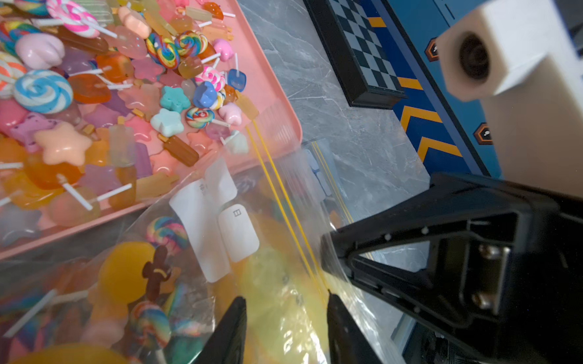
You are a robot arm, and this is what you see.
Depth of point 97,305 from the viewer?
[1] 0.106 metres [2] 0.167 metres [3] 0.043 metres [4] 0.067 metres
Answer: 1
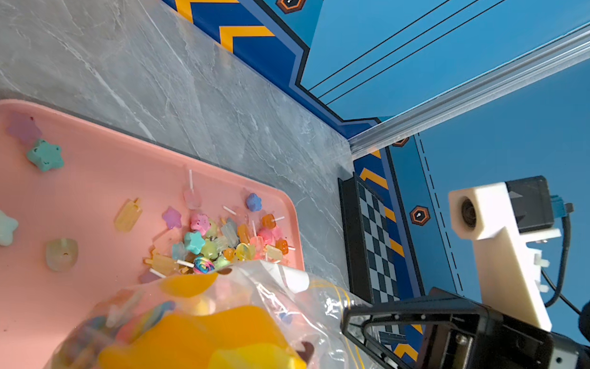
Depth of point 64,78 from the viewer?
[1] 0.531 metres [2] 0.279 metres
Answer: 2
